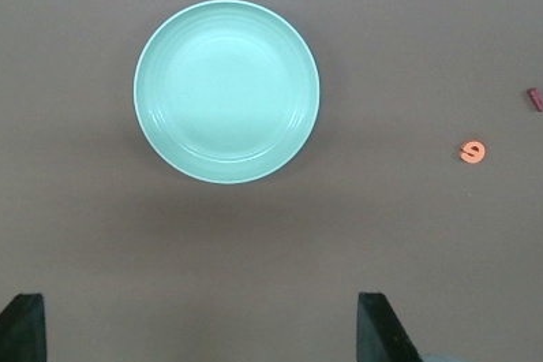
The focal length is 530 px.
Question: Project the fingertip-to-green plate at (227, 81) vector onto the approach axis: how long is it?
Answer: 41.8 cm

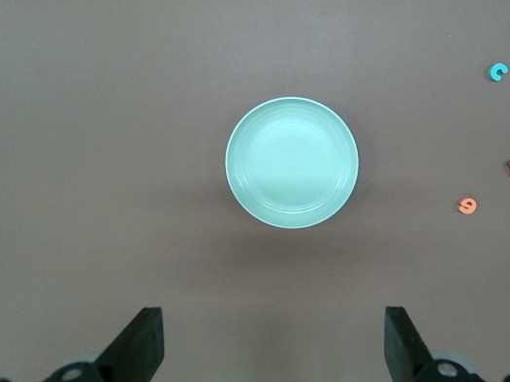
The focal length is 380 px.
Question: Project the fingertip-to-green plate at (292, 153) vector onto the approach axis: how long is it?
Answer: 41.5 cm

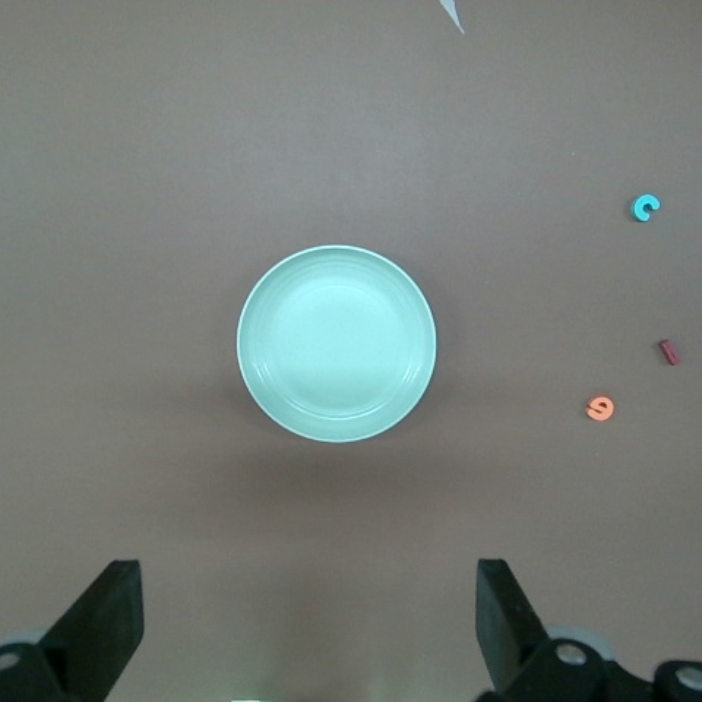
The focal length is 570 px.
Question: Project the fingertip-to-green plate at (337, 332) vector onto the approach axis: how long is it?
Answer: 41.8 cm

